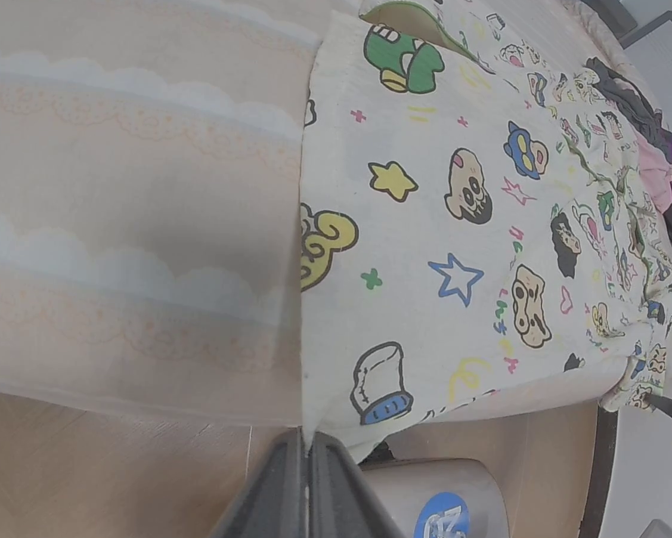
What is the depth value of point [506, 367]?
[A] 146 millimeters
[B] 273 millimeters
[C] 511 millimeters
[A]

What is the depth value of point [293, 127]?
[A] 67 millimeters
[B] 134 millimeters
[B]

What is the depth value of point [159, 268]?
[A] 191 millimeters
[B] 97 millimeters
[B]

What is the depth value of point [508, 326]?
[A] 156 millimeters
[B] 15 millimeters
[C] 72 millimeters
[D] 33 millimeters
[A]

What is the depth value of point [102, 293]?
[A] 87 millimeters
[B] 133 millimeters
[A]

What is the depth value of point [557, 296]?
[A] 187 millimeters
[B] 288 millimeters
[A]

